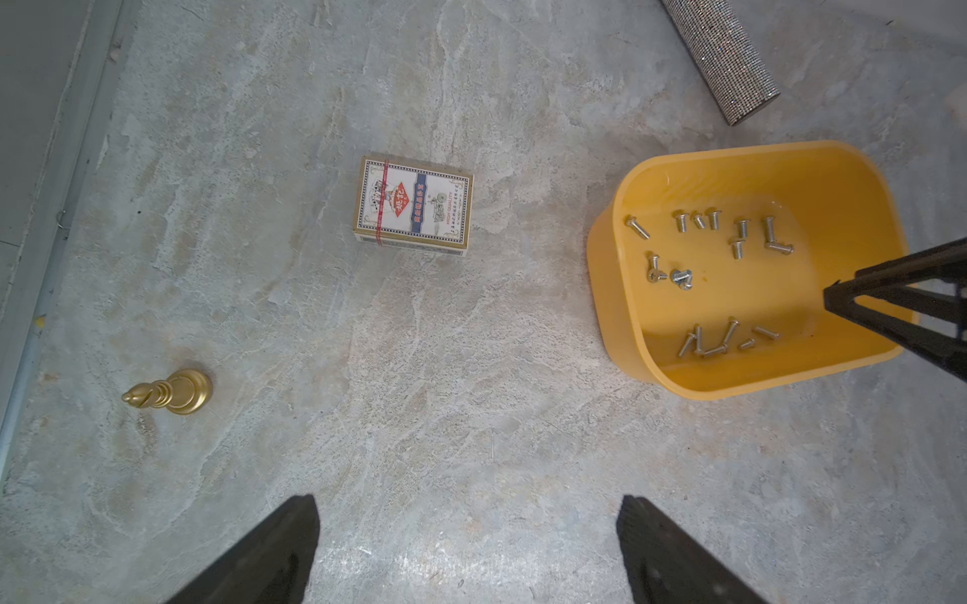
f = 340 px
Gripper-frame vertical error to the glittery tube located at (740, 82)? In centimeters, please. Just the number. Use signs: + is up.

+12.6

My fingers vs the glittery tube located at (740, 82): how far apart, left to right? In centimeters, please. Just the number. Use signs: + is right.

+24.1

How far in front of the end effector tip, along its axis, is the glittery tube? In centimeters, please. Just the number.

29.5

